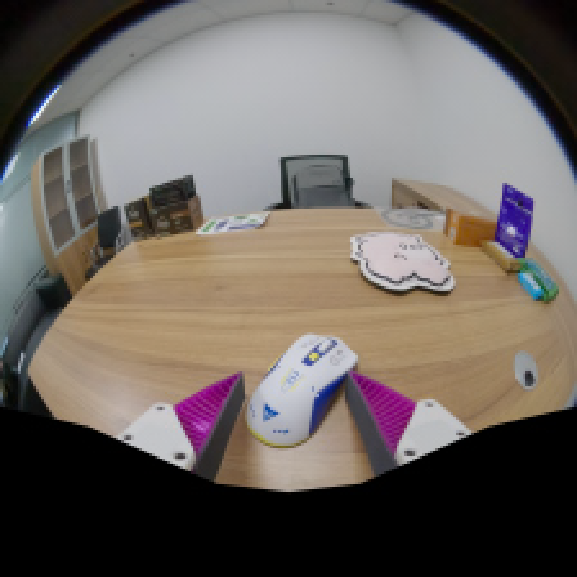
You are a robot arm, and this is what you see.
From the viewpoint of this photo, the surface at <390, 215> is 58.3 centimeters away.
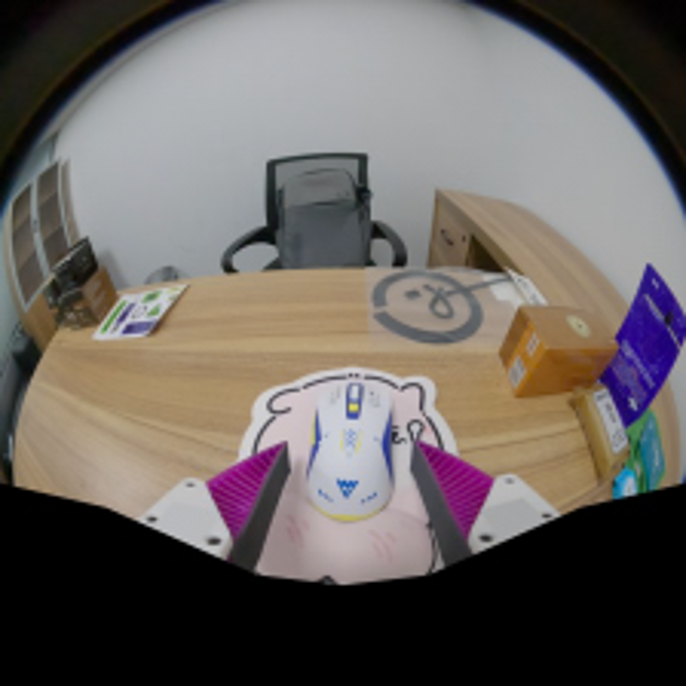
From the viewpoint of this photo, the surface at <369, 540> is 14.8 centimeters away.
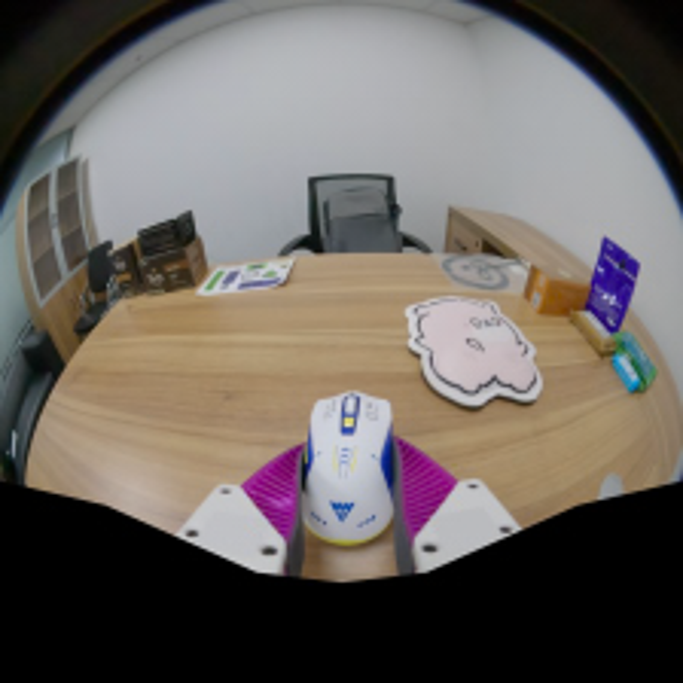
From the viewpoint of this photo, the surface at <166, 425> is 25.3 centimeters away.
